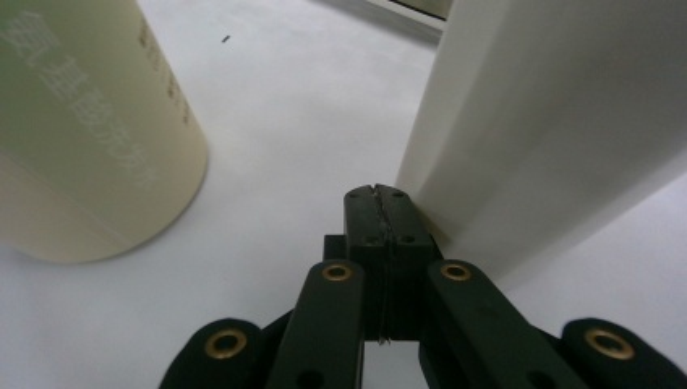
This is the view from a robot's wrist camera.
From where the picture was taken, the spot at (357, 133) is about 15.7 cm away.
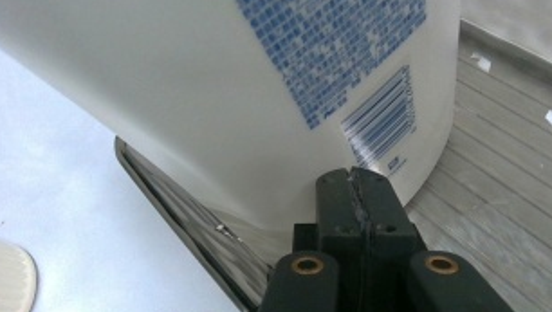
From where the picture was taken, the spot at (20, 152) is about 25.1 cm away.
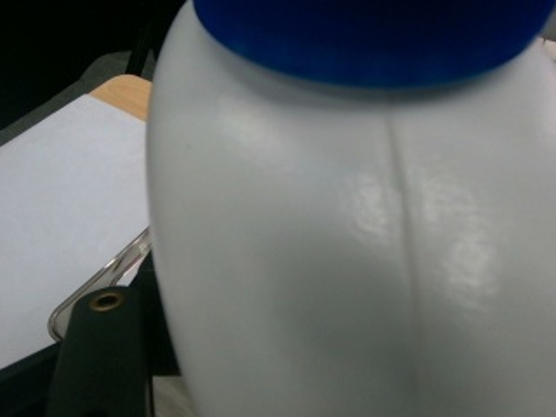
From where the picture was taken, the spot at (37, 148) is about 38.6 cm away.
